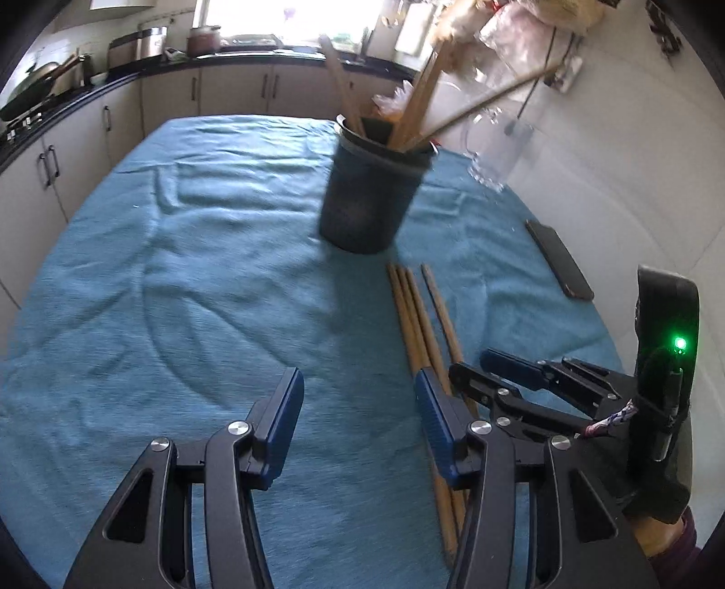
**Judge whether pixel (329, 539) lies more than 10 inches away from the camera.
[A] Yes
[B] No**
B

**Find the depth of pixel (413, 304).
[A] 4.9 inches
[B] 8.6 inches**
B

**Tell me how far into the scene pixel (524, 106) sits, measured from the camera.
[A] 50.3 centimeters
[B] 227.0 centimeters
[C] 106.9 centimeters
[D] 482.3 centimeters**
A

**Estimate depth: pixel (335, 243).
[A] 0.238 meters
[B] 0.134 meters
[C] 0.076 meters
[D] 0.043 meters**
A

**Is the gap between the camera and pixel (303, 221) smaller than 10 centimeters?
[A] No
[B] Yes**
A

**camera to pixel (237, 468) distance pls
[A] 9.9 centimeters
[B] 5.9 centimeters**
B

